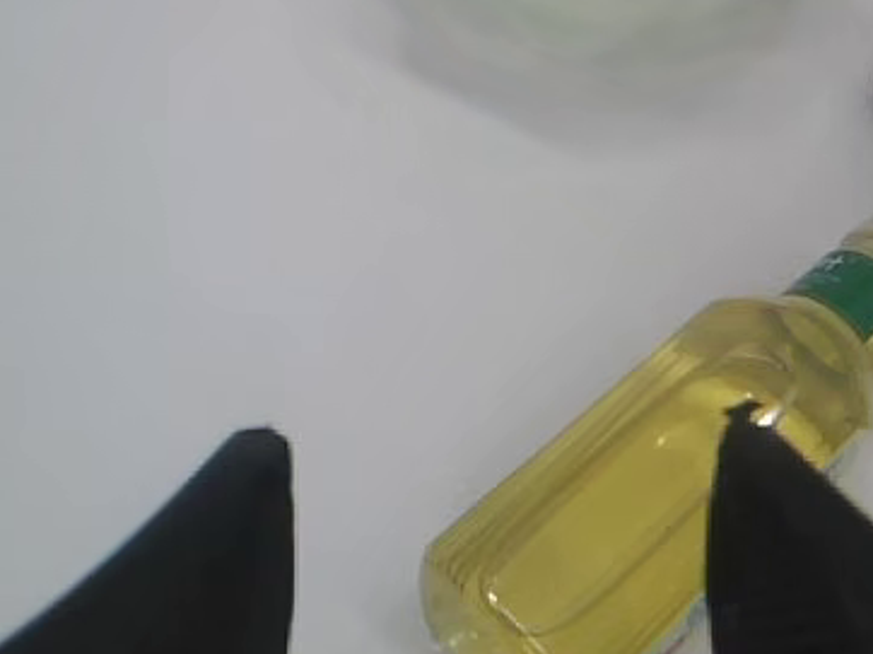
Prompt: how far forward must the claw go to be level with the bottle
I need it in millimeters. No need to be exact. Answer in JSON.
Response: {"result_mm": 174}

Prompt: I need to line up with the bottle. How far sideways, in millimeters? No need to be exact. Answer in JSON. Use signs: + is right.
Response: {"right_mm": 50}

